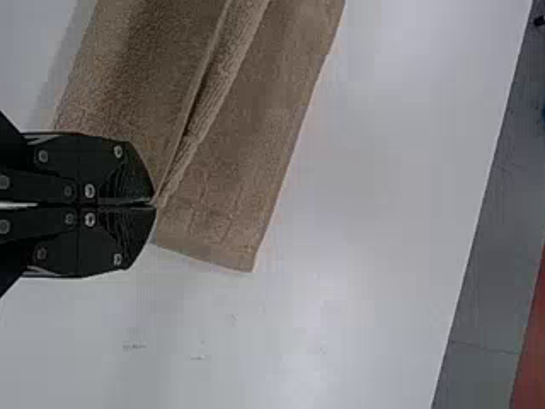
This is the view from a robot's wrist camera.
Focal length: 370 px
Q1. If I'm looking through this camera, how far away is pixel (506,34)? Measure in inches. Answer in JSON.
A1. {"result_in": 16.4}

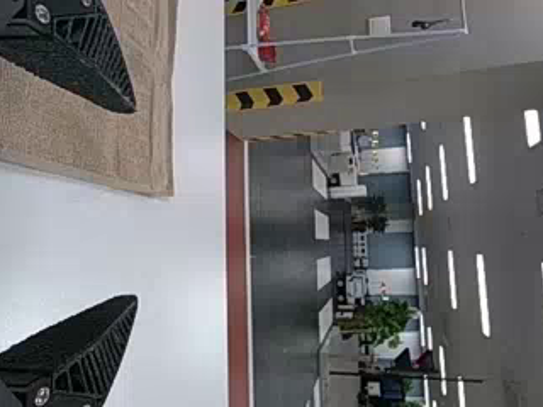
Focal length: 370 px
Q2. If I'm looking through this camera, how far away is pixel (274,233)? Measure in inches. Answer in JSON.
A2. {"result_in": 159.5}

